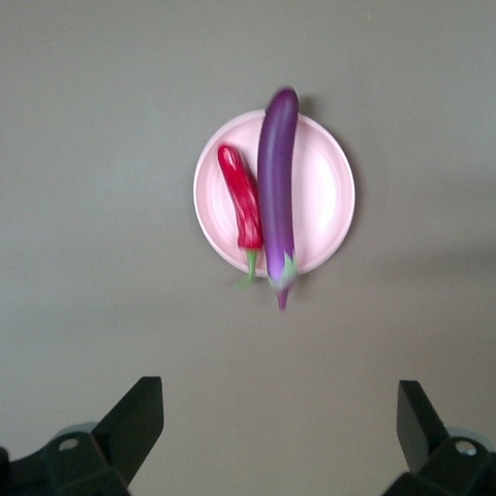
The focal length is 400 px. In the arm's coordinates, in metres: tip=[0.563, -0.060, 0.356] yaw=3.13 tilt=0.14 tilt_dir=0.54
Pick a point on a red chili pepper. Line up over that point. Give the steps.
Red chili pepper: at (242, 185)
Where the gripper would land: (331, 256)
Error right in the picture ≈ -0.101 m
Error up in the picture ≈ 0.092 m
Picture right, in the arm's axes = (cos(yaw), sin(yaw)) = (cos(3.13), sin(3.13)) = (-1.000, 0.012)
Picture up, in the arm's axes = (-sin(yaw), cos(yaw)) = (-0.012, -1.000)
Move = error right * picture right + error up * picture up = -0.101 * (-1.000, 0.012) + 0.092 * (-0.012, -1.000) = (0.100, -0.093) m
Goal = tip + move = (0.563, -0.060) + (0.100, -0.093) = (0.663, -0.153) m
Length of the move = sqrt(0.100^2 + (-0.093)^2) = 0.137 m
Lined up before the move (within 0.02 m)? 0.137 >= 0.02, so no
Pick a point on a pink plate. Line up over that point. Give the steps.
Pink plate: at (321, 178)
Where the gripper would land: (331, 256)
Error right in the picture ≈ -0.010 m
Error up in the picture ≈ 0.099 m
Picture right, in the arm's axes = (cos(yaw), sin(yaw)) = (cos(3.13), sin(3.13)) = (-1.000, 0.012)
Picture up, in the arm's axes = (-sin(yaw), cos(yaw)) = (-0.012, -1.000)
Move = error right * picture right + error up * picture up = -0.010 * (-1.000, 0.012) + 0.099 * (-0.012, -1.000) = (0.009, -0.099) m
Goal = tip + move = (0.563, -0.060) + (0.009, -0.099) = (0.572, -0.159) m
Length of the move = sqrt(0.009^2 + (-0.099)^2) = 0.099 m
Lined up before the move (within 0.02 m)? 0.099 >= 0.02, so no
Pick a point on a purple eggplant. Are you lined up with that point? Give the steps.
Purple eggplant: at (280, 121)
Where the gripper would land: (331, 256)
Error right in the picture ≈ -0.048 m
Error up in the picture ≈ 0.157 m
Picture right, in the arm's axes = (cos(yaw), sin(yaw)) = (cos(3.13), sin(3.13)) = (-1.000, 0.012)
Picture up, in the arm's axes = (-sin(yaw), cos(yaw)) = (-0.012, -1.000)
Move = error right * picture right + error up * picture up = -0.048 * (-1.000, 0.012) + 0.157 * (-0.012, -1.000) = (0.046, -0.158) m
Goal = tip + move = (0.563, -0.060) + (0.046, -0.158) = (0.609, -0.218) m
Length of the move = sqrt(0.046^2 + (-0.158)^2) = 0.165 m
Lined up (within 0.02 m)? 0.165 >= 0.02, so no
